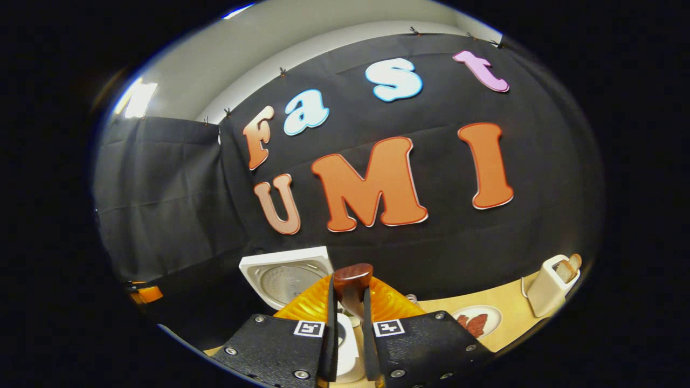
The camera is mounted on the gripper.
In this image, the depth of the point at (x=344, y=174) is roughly 57.9 centimeters.
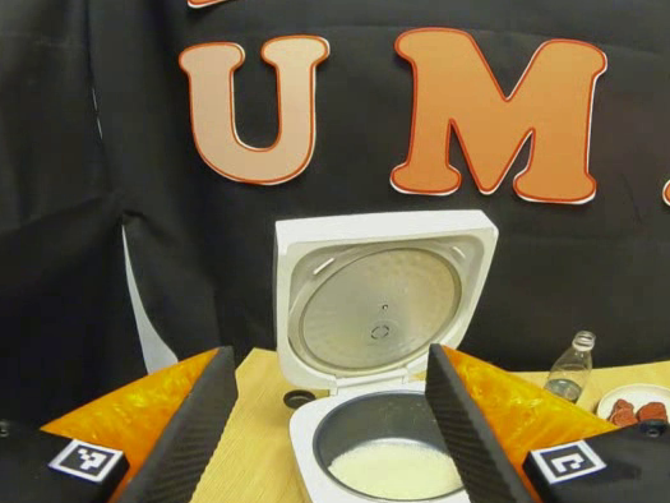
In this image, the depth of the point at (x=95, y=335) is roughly 83.5 centimeters.
